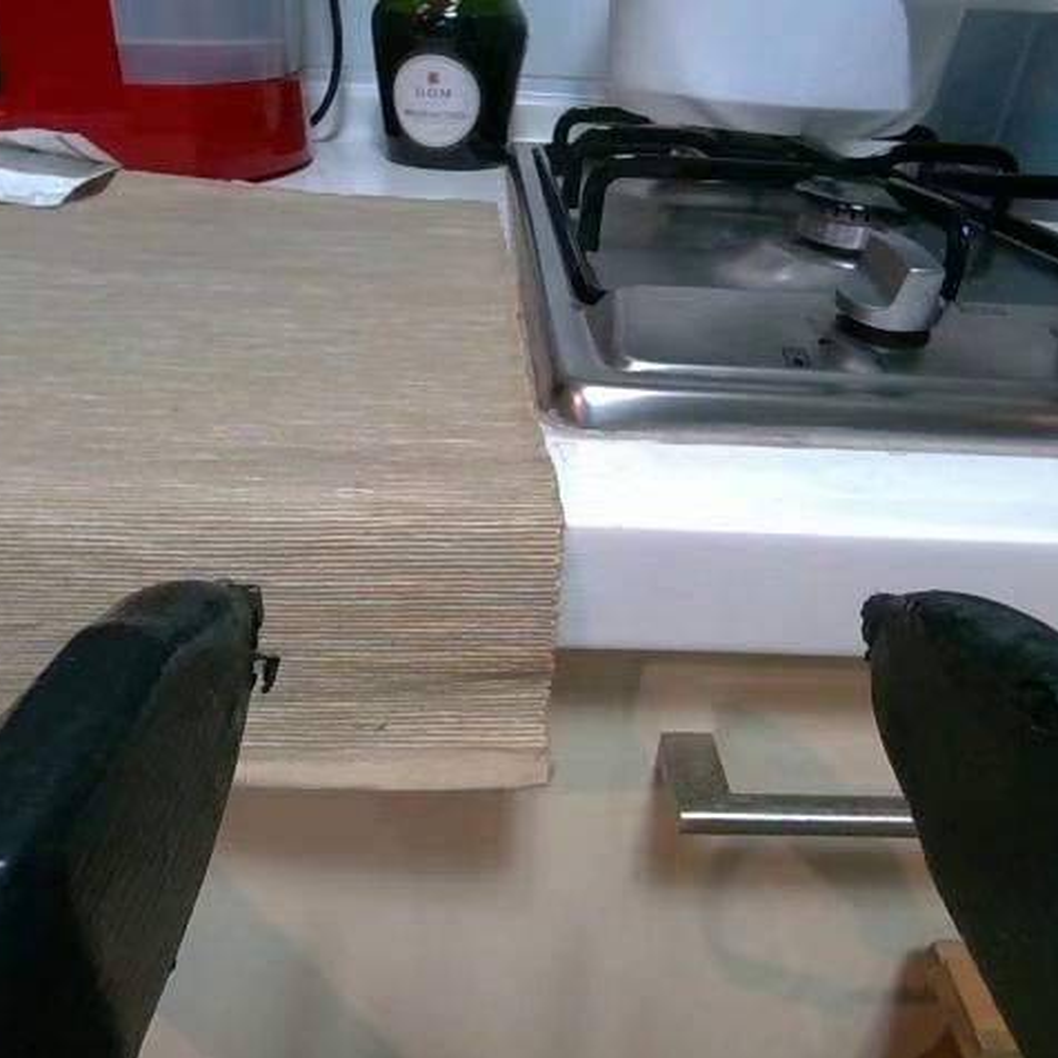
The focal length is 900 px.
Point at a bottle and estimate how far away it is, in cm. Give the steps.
Pixel: (445, 54)
Edges: (381, 84), (516, 84)
Apparent size = 516 - 381 = 135 px
Actual size: about 8.7 cm
Distance from the camera = focal length * actual size / apparent size = 900 * 8.7 / 135 = 58.0 cm
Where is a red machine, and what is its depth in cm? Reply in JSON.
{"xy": [183, 87], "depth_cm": 47.3}
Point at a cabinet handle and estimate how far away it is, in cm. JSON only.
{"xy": [687, 756], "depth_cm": 25.4}
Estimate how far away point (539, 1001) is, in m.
0.321
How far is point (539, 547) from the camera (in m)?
0.198
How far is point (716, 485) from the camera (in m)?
0.220
